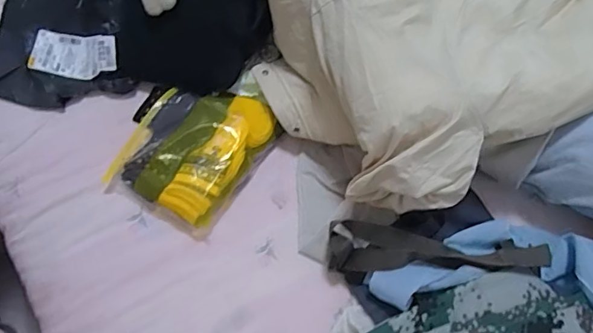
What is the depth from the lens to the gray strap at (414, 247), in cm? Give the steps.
Opposite edges: (327, 247), (547, 246)
Real size across the view ≈ 32.7 cm
Size in pixels = √((547 - 327)² + (247 - 246)²) = 220 px
Focal length ≈ 480 px
Depth = focal length × real size / size in pixels = 480 × 32.7 / 220 = 71.3 cm
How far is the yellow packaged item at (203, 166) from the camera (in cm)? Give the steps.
Opposite edges: (250, 72), (148, 210)
Real size across the view ≈ 28.6 cm
Size in pixels = √((250 - 148)² + (210 - 72)²) = 172 px
Depth = focal length × real size / size in pixels = 480 × 28.6 / 172 = 79.8 cm
